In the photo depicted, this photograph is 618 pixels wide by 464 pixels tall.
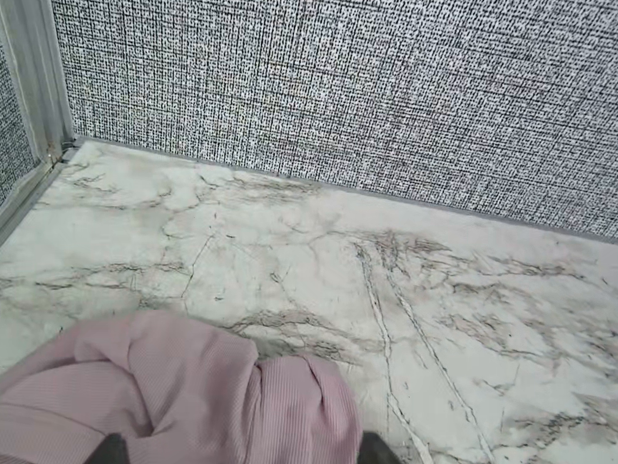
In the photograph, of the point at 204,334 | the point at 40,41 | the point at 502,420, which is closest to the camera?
the point at 204,334

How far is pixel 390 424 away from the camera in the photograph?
302 millimetres

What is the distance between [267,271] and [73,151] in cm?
29.2

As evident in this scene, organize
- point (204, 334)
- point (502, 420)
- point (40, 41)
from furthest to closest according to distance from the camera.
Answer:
point (40, 41) > point (502, 420) > point (204, 334)

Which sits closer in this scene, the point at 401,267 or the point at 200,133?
the point at 401,267

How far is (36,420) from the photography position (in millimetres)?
205

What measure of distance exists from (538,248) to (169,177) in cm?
41.9

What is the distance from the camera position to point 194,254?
0.362 m

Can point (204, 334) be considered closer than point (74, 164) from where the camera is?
Yes

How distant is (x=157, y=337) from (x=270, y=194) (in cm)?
22.9

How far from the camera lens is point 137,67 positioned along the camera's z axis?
1.414 ft

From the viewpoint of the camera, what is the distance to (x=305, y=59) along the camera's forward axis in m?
0.437

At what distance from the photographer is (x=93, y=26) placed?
0.400m

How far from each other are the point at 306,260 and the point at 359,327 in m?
0.078

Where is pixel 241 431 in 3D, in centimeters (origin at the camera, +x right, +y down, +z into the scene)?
(-4.0, 10.7, 22.3)

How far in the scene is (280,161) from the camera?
0.506m

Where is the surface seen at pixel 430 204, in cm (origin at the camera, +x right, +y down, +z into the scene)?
(14.3, -3.3, 52.2)

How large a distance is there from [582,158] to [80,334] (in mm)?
555

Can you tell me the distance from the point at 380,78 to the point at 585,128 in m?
0.231

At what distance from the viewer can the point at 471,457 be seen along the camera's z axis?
30.3cm

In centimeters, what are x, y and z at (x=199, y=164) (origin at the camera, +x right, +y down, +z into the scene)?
(-13.4, -7.6, 45.6)

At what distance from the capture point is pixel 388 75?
45.3 centimetres

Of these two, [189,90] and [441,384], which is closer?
[441,384]
